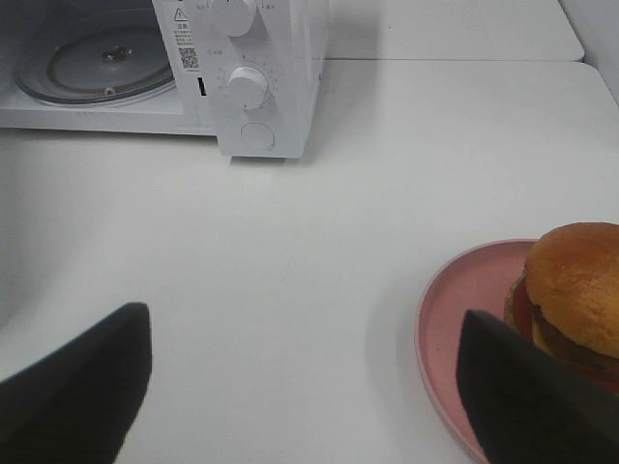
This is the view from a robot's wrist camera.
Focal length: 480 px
Tool frame: the microwave at (280, 58)'s up/down offset from the tool axis? A rough figure will do.
=> 5 centimetres up.
Identify whether the burger at (580, 280) is left or right of the gripper in the image.
=> Right.
Tell me the distance from the viewpoint to the microwave at (280, 58). A rough figure will do.
=> Around 44 centimetres.
Do I correct left or right to get aligned with the microwave at (280, 58)?
=> Left.
I'd like the distance from the camera to the burger at (580, 280). A rough figure will do.
=> Around 25 centimetres.
